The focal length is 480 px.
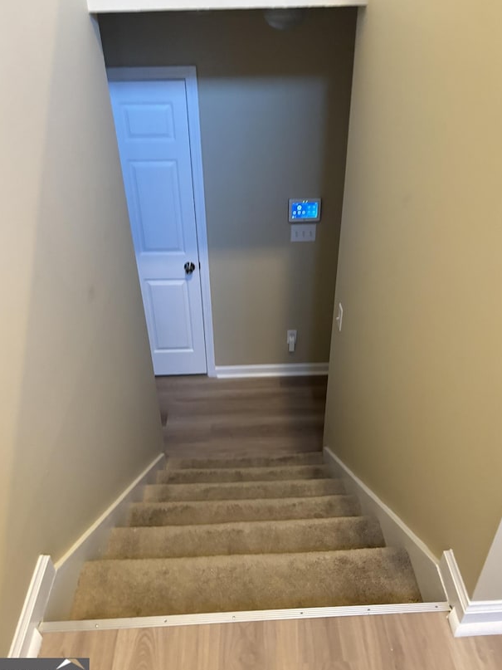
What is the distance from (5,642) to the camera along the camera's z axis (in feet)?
3.76

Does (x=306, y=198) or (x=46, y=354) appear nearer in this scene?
(x=46, y=354)

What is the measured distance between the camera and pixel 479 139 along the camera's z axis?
1034 millimetres

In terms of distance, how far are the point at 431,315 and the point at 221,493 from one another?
4.90ft

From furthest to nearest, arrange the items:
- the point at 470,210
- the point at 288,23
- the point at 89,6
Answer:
the point at 288,23 > the point at 89,6 > the point at 470,210

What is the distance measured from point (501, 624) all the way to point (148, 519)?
4.57 feet

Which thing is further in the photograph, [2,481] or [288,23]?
[288,23]

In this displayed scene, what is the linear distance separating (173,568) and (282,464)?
154 cm

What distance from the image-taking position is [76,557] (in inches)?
61.3

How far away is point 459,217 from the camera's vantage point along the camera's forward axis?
3.75 feet

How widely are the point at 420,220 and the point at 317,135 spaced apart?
76.6 inches

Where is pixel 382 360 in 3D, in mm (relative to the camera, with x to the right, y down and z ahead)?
(482, 94, 1764)

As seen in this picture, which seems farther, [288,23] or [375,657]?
[288,23]

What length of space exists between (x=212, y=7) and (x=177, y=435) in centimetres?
258

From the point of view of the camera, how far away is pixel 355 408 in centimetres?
219

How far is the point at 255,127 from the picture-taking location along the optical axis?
9.97 feet

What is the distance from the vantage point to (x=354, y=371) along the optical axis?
85.2 inches

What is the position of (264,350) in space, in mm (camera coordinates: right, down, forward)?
(106, 126, 3869)

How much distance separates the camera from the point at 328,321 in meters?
3.74

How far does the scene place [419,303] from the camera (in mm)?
1412

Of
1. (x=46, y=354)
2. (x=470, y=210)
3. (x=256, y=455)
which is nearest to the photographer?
(x=470, y=210)

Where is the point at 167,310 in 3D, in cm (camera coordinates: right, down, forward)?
(-63, -19, 365)

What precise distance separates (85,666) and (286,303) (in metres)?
2.73
